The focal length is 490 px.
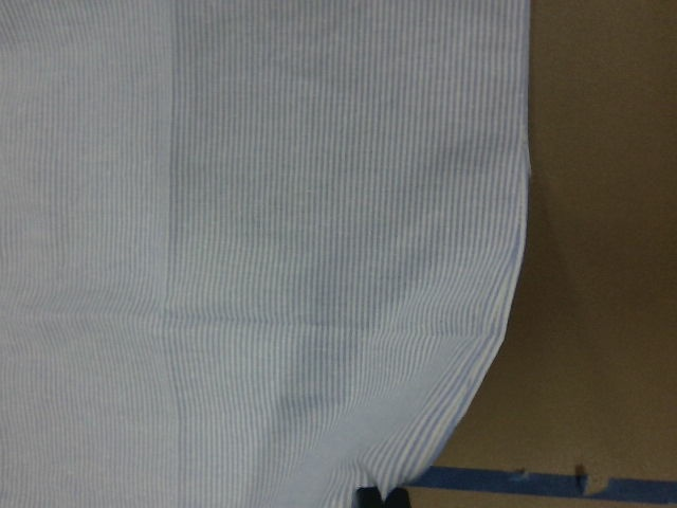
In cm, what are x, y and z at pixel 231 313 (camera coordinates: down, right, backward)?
(2.8, -4.9, -22.2)

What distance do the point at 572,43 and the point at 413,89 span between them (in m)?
0.07

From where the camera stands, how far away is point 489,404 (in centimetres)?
20.8

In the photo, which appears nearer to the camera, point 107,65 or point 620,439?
point 620,439

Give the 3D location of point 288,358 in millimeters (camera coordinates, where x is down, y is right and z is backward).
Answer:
(47, -23, -218)

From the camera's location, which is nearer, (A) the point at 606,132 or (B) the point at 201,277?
(A) the point at 606,132

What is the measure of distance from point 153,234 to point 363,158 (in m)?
0.10

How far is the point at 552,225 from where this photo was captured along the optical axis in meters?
0.20

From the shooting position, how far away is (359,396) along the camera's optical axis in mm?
211

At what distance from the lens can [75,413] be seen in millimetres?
240

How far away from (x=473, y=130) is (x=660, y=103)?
0.07 metres

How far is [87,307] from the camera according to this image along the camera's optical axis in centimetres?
23.4

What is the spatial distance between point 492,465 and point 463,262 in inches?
3.45

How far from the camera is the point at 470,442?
21.0cm

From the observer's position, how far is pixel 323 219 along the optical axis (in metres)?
0.21

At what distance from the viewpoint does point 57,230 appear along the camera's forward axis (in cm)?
23.4

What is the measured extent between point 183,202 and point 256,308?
0.06 meters

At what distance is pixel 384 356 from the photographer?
21.0 cm

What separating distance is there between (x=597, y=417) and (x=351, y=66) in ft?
0.58

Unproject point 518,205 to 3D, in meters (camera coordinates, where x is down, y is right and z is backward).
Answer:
(-0.019, 0.073, -0.201)

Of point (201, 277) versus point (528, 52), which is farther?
point (201, 277)
